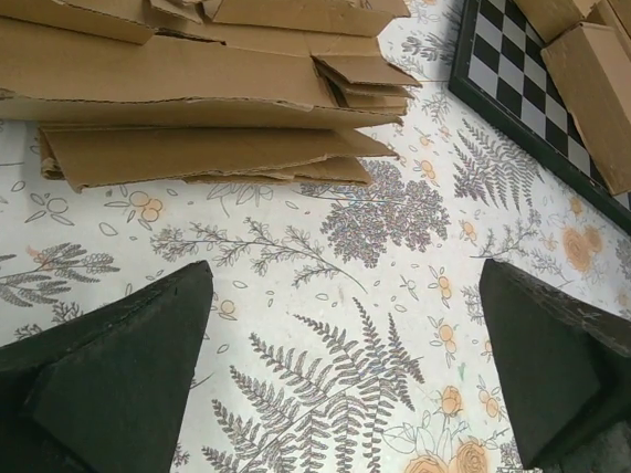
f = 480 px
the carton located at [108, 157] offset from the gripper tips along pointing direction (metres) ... 0.066
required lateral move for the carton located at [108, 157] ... left
